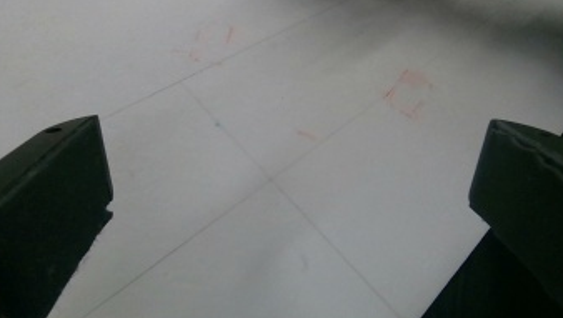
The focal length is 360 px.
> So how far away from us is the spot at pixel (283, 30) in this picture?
286 mm.
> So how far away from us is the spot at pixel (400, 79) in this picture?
283 mm.
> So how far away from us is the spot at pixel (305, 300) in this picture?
182 mm.
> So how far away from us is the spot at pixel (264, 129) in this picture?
233 mm.
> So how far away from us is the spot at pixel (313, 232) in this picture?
202 mm.
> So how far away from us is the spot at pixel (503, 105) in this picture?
292 mm.
